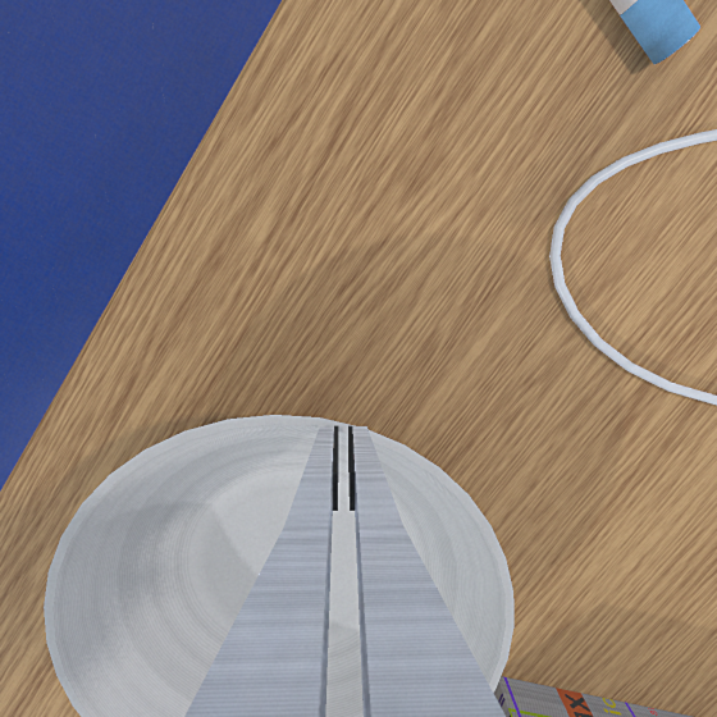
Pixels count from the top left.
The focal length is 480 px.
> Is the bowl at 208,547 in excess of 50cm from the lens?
no
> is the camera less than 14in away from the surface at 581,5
yes
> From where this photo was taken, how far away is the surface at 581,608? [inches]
8.4in
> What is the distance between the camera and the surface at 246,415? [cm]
18.6cm
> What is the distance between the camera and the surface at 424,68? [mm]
160mm
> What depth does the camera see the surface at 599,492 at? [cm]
20.0cm
